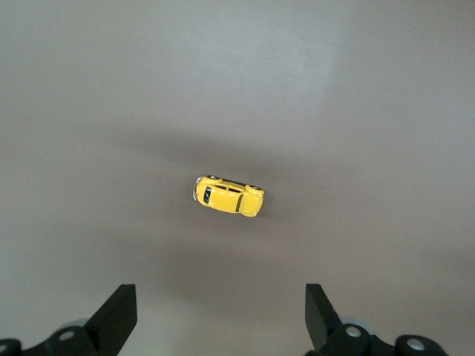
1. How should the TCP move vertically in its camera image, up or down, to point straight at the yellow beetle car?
Needs to go up.
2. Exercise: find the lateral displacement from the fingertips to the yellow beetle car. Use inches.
Looks like 0.7 inches to the left.
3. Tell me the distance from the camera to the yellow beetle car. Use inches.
The yellow beetle car sits about 16.9 inches away.
